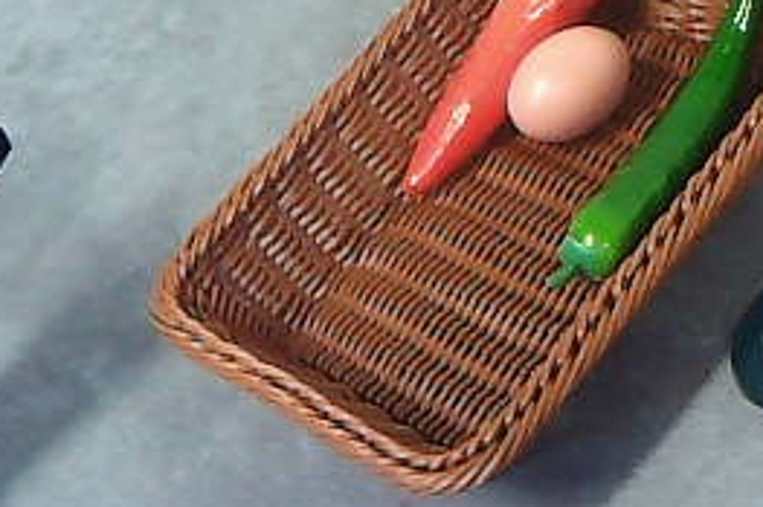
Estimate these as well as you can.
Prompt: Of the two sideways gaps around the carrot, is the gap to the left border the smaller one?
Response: no

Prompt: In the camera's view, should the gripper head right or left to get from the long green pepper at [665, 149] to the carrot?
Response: left

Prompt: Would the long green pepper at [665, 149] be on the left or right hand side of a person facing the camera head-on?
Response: left

